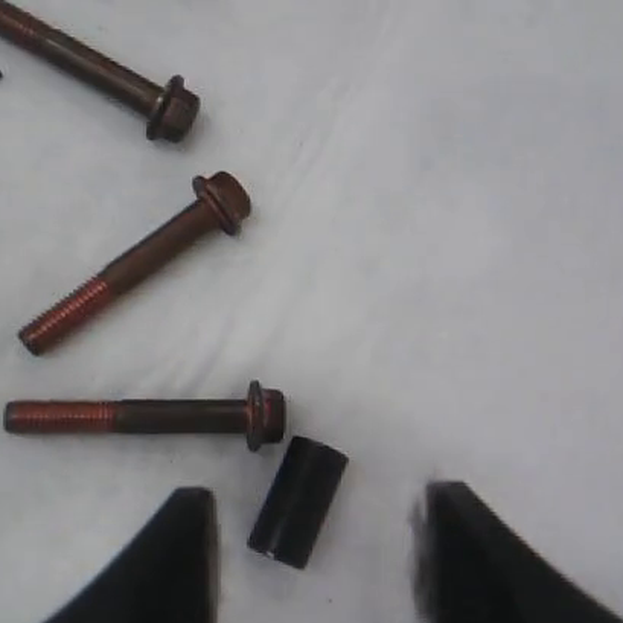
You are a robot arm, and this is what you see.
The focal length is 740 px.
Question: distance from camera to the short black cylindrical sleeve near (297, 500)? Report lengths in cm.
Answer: The short black cylindrical sleeve near (297, 500) sits about 20.9cm away.

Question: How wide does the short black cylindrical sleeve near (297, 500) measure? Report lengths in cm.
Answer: I'd estimate 1.7cm.

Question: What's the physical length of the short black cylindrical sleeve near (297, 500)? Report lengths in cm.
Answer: About 3.4cm.

